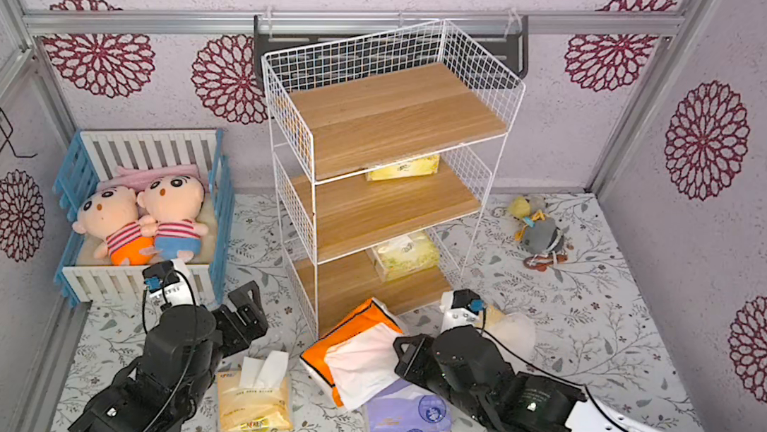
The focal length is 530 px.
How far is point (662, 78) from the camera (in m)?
1.02
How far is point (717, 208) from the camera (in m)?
0.92
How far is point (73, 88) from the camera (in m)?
1.07
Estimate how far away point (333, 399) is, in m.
0.77
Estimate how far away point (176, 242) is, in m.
0.99
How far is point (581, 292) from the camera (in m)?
1.07
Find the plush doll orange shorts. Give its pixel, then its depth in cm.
(112, 216), 102.0 cm
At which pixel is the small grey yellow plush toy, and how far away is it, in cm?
(539, 235), 108.6 cm
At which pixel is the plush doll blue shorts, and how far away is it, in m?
(175, 204), 1.009 m
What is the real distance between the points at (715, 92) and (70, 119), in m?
1.23
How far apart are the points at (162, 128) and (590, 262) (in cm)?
96.2
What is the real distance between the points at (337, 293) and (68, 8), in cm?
72.1
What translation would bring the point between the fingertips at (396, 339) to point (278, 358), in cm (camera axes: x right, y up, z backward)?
-18.4, -4.3, -6.5
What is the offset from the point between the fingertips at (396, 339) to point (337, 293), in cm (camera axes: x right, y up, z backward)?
-8.2, 4.6, -25.8
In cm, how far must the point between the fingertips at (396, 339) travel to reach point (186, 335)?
37.2
